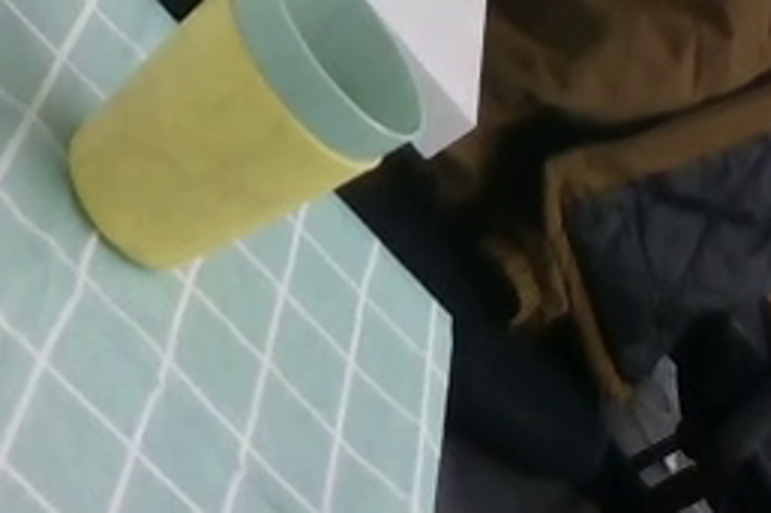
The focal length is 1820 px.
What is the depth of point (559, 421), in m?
1.689
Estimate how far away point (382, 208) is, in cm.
160.0
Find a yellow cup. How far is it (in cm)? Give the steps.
Pixel: (232, 118)
Endpoints: (81, 211), (379, 21)
Apparent span = √((379 - 81)² + (211 - 21)²) = 353 px
Actual span ≈ 11.7 cm
Distance from the camera = focal length · actual span / apparent span = 1820 · 11.7 / 353 = 60.3 cm
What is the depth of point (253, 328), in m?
0.638
